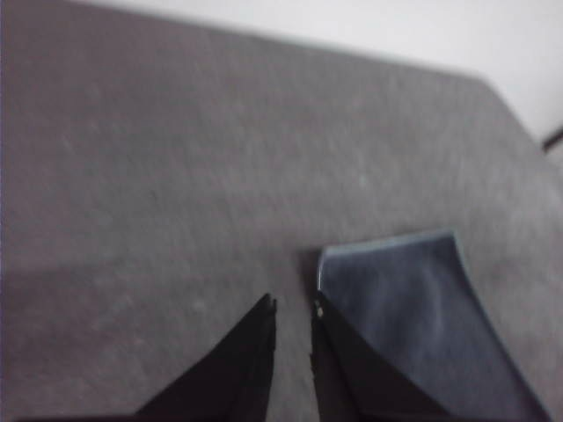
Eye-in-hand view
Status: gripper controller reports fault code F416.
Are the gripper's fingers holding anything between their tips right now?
No, there is an empty gap between the tips.
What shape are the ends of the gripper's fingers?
They taper to narrow, pointed tips.
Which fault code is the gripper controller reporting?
F416
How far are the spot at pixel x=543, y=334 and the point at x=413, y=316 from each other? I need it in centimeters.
It's about 22.3 centimetres.
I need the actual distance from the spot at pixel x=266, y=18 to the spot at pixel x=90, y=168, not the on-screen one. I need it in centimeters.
About 35.6 centimetres apart.
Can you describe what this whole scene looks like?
The view looks down on a brownish-grey surface with a faint, worn-looking pattern, and a pale area lies beyond its far edge. A flat, dark slate-coloured item with a lighter rim is toward the lower right. Two dark gripper fingertips poke in from the bottom, and the picture is rather blurry.
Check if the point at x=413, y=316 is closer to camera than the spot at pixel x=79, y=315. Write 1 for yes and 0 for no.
0
